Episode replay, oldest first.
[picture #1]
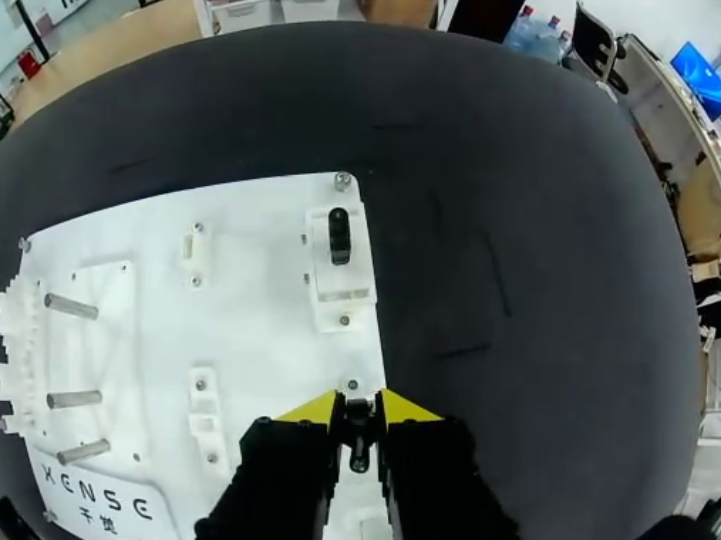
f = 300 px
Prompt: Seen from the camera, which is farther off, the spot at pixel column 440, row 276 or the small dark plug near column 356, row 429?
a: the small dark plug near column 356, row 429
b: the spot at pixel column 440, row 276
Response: b

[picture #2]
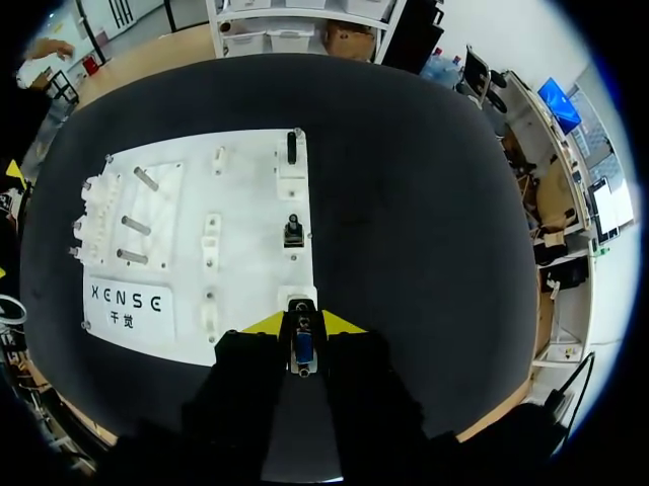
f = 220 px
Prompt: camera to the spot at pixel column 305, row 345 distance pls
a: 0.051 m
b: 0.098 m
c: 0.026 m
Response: b

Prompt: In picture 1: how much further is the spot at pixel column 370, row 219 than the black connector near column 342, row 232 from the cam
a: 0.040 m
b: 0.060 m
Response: b

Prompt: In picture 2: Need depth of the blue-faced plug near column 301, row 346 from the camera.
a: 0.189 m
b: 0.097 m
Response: b

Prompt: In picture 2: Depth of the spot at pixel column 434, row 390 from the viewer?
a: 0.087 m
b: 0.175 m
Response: b

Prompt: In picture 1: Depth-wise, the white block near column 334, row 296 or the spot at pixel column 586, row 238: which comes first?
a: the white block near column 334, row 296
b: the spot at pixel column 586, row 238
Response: a

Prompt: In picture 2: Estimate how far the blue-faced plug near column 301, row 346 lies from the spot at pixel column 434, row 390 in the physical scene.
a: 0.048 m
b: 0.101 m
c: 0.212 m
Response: c

